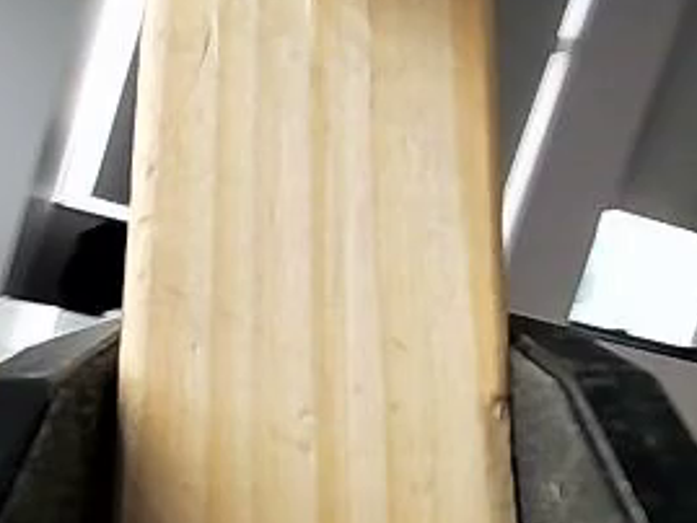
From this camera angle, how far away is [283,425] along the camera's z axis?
82 mm

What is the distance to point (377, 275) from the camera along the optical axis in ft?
0.29

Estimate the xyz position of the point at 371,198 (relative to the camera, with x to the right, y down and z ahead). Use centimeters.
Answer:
(0.3, -0.7, 9.0)

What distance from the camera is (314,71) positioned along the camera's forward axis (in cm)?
9.3

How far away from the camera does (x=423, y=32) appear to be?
9.6 centimetres

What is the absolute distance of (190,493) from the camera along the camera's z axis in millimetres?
79

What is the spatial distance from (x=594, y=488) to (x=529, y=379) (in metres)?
0.02

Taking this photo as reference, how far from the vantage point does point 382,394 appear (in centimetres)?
8.3

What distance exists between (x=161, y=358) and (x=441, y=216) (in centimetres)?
3.5

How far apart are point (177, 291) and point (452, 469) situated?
0.04m

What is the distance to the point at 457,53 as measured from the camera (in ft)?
0.31

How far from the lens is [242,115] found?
0.299 feet

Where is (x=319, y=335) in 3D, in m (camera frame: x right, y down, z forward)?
(-0.003, 0.008, 0.085)

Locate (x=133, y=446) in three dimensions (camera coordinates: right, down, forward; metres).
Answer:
(-0.022, 0.019, 0.080)

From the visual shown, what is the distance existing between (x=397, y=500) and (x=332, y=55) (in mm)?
51

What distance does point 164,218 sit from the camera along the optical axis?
3.43 inches
